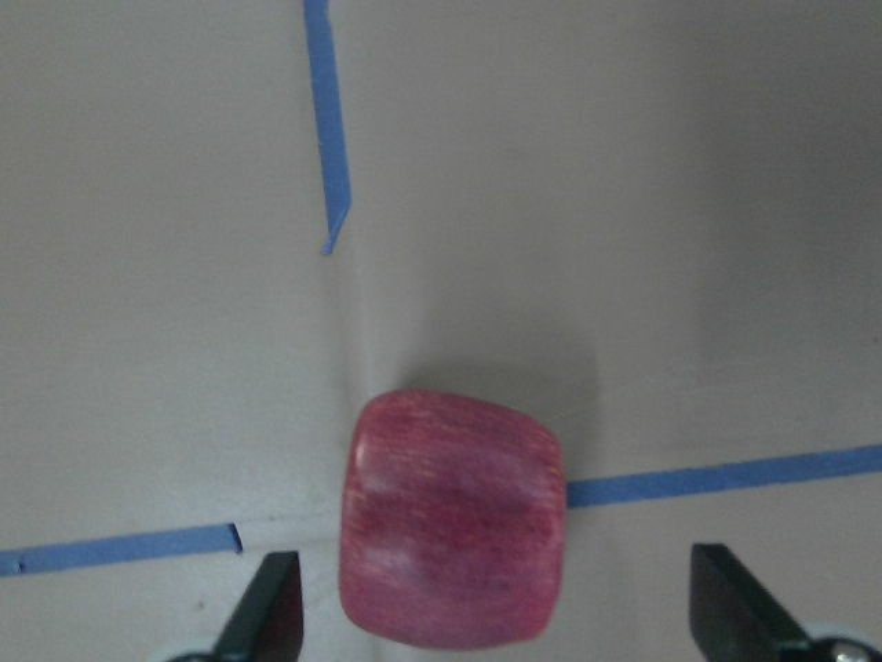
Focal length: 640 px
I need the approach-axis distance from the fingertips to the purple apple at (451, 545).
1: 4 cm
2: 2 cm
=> 2
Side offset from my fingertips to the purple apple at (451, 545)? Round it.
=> Left by 1 cm
